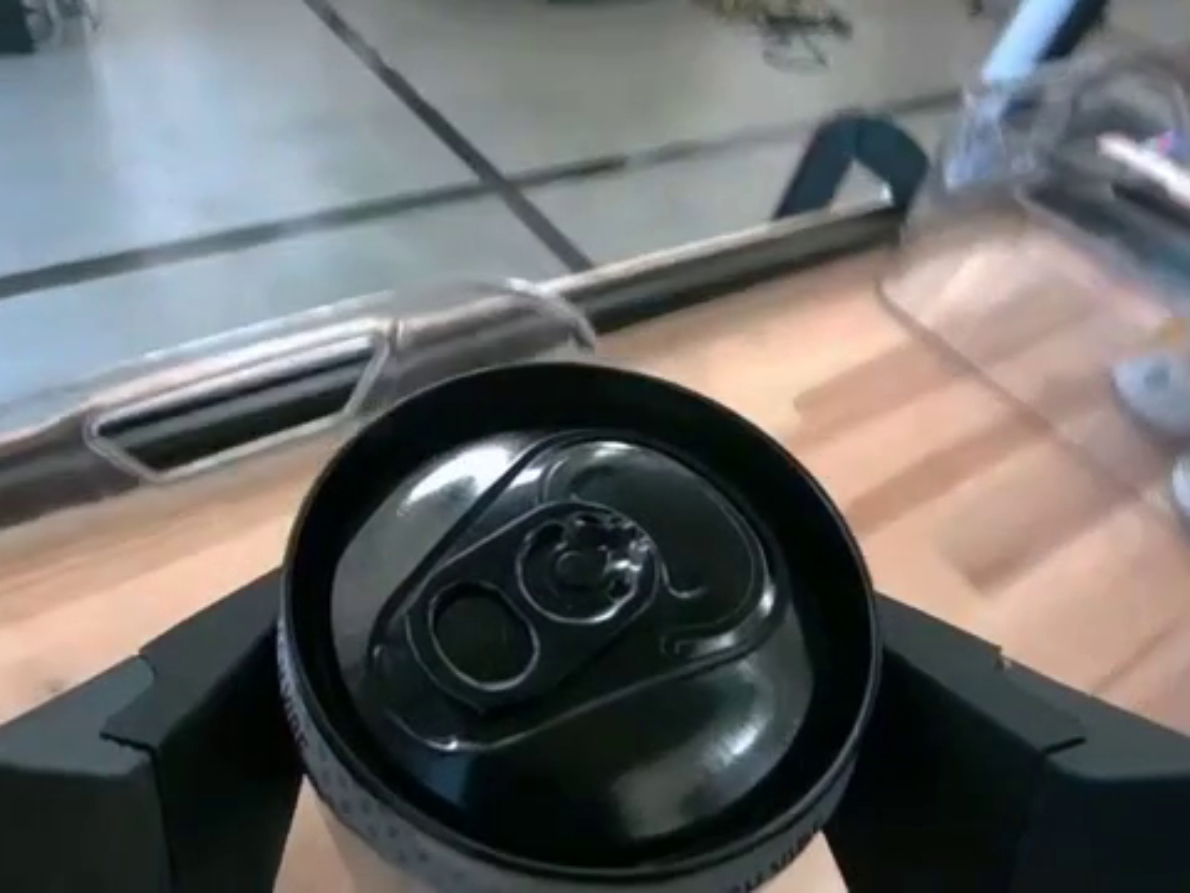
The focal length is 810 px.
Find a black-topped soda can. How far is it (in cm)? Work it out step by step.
Pixel: (578, 631)
Edge pixels: (281, 629), (873, 624)
Span in pixels = √((873 - 281)² + (629 - 624)²) = 592 px
Real span ≈ 5.8 cm
Distance from the camera = focal length × real span / span in pixels = 810 × 5.8 / 592 = 7.9 cm
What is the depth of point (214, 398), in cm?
29.2
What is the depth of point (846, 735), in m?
0.072
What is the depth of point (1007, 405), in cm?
37.6
